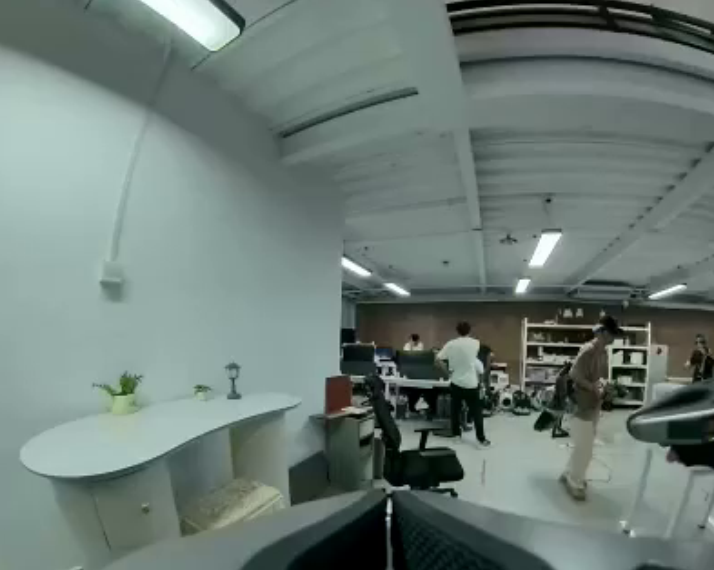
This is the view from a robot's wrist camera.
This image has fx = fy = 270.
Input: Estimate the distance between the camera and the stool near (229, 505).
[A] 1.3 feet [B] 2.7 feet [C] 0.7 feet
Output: [B] 2.7 feet
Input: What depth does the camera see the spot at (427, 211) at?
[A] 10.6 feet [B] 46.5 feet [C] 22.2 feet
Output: [A] 10.6 feet
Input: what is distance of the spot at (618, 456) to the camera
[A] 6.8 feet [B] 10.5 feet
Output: [A] 6.8 feet
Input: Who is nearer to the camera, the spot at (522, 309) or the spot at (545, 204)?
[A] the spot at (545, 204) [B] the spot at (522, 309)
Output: [A] the spot at (545, 204)
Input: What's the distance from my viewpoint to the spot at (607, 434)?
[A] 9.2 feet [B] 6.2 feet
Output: [A] 9.2 feet
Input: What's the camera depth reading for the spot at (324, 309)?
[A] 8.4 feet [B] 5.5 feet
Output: [A] 8.4 feet
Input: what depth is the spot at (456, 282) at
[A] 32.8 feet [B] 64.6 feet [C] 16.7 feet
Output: [C] 16.7 feet
